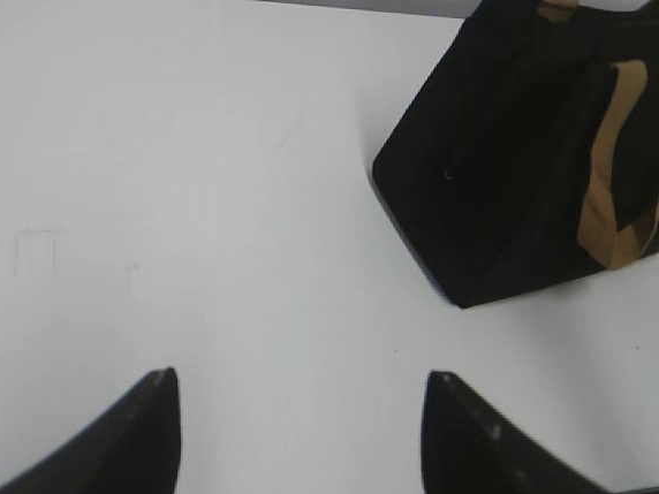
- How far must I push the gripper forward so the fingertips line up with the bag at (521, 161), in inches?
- 8.5 inches.
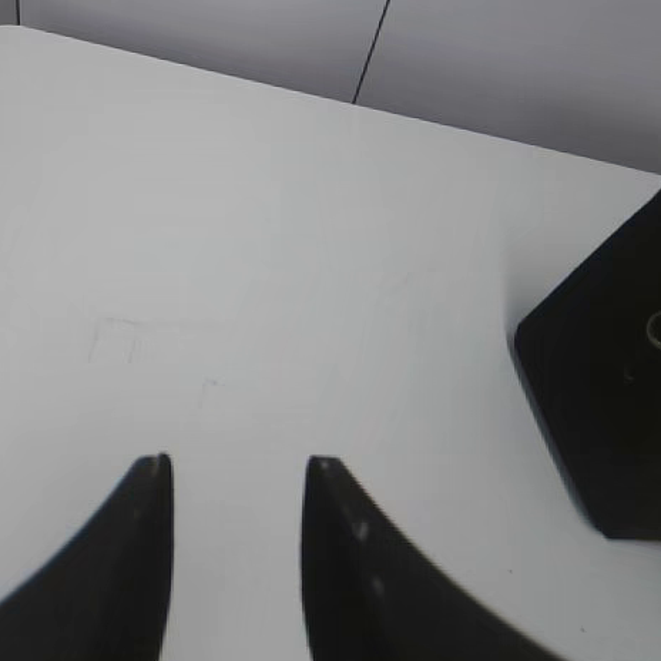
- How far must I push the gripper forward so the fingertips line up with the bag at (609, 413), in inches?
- 8.9 inches.
